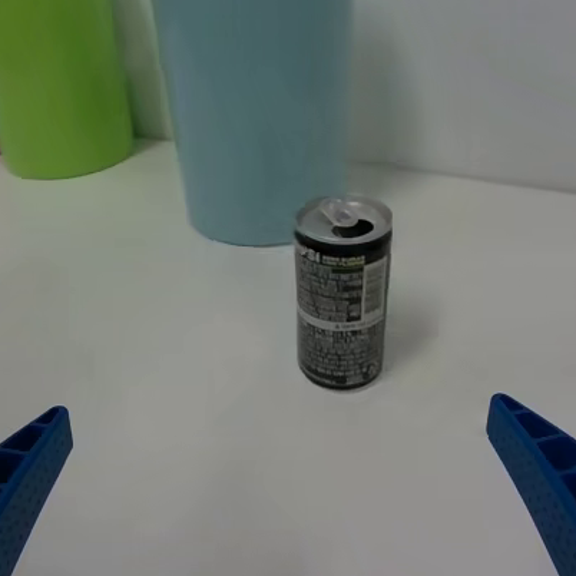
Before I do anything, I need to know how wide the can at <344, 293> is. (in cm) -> 4.8
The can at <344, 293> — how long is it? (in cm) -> 10.9
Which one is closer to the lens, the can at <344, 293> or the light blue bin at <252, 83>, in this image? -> can
